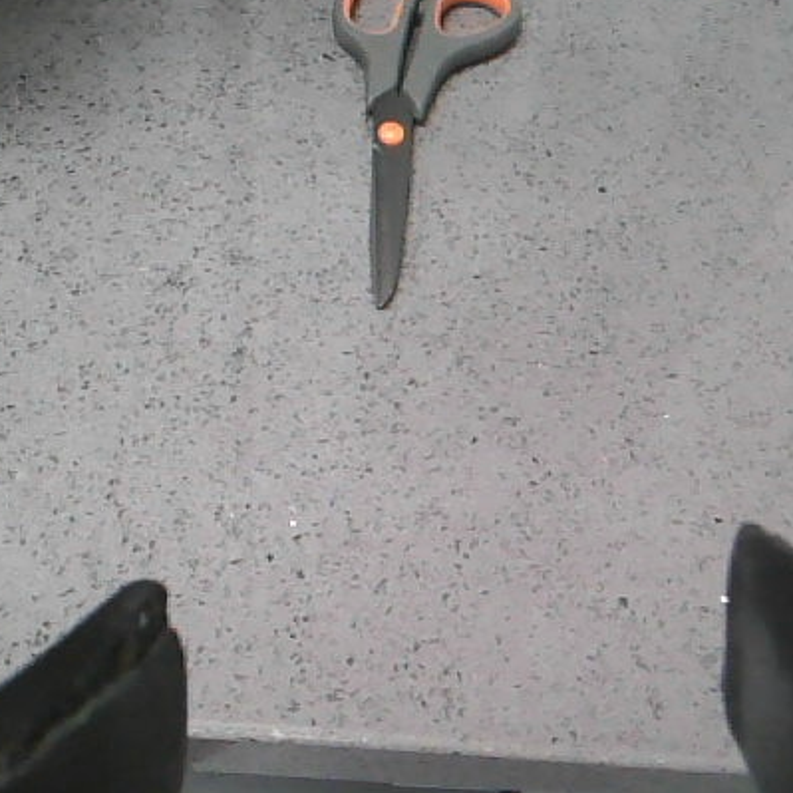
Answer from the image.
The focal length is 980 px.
how far is the scissors off the gripper centerline, left or right? No need to be exact.
0.02 meters to the left

Compute the displacement from the fingertips to the orange pivot rivet in the end-effector frame. No need to be exact.
0.02 meters to the left; 0.03 meters up; 0.29 meters forward

From the tips of the fingers, how far forward along the approach axis is the scissors? No need to be exact.
approx. 0.33 meters

Where does the scissors lie vertically with respect to the gripper's line of approach, according to the wrist camera? No need to be exact.
0.05 meters up

